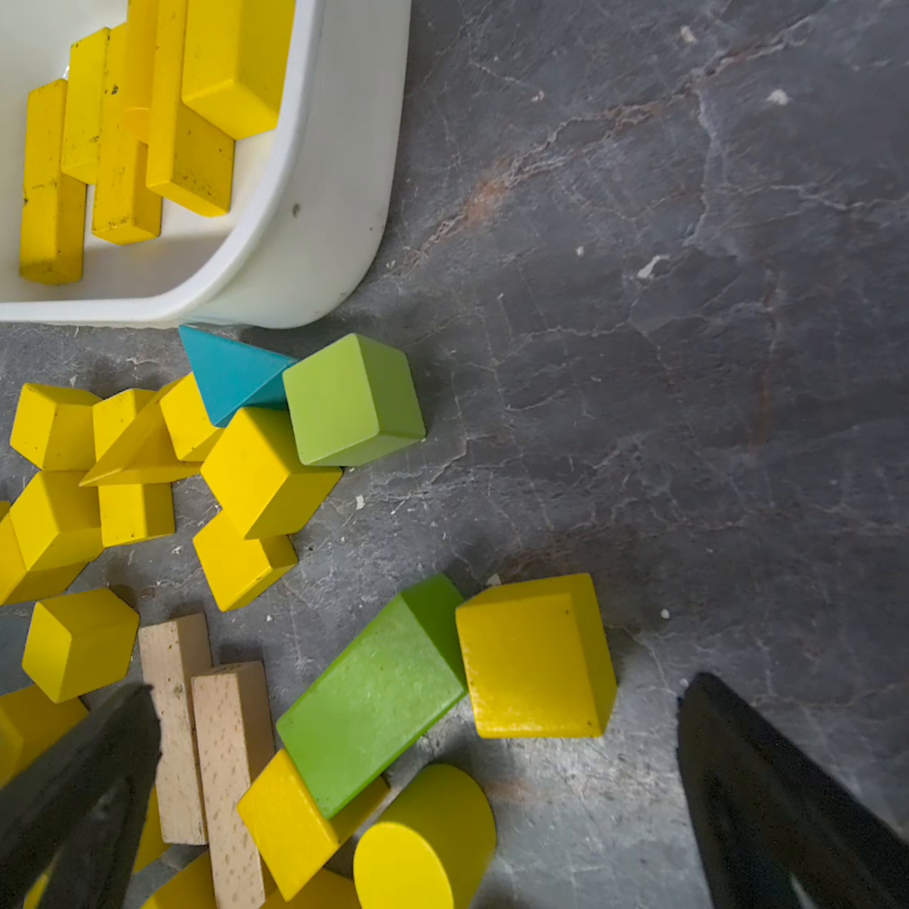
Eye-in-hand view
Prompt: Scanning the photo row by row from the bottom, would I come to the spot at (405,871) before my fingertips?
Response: Yes.

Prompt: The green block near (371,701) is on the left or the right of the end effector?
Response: Left.

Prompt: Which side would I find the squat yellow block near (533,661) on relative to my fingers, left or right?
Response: Right.

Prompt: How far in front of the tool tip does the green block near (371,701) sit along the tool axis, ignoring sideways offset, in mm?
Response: Roughly 35 mm.

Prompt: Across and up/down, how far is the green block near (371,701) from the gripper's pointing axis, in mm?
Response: Left: 11 mm and down: 40 mm.

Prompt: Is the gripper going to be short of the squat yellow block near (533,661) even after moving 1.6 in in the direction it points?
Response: No.

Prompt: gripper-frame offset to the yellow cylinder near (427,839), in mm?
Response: Right: 4 mm, down: 61 mm and forward: 14 mm.

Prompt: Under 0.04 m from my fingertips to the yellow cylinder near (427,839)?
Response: No.

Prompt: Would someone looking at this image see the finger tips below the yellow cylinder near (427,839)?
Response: No.

